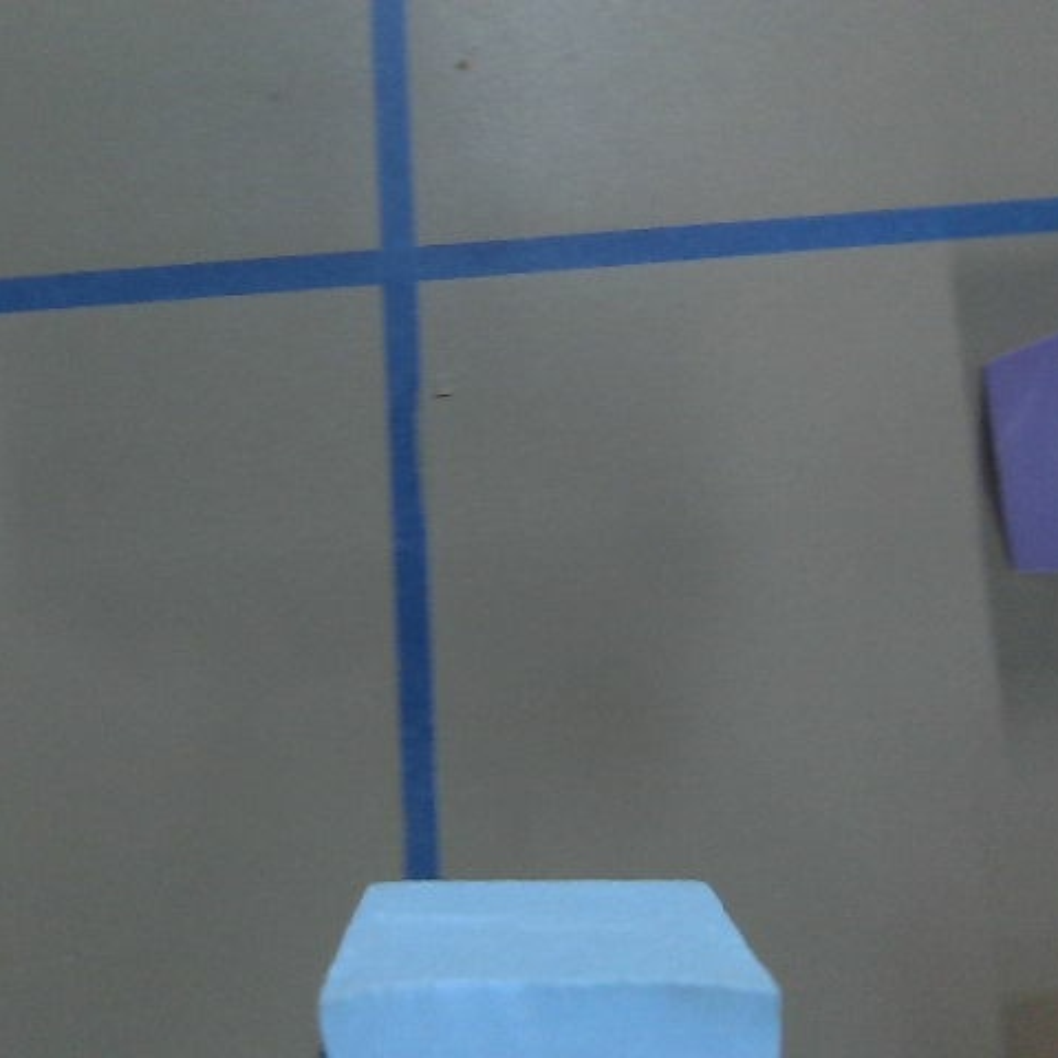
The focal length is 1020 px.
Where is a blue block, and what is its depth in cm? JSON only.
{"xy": [450, 968], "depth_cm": 12.9}
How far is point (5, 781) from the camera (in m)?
0.29
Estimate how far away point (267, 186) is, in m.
0.30
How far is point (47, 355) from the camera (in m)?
0.30
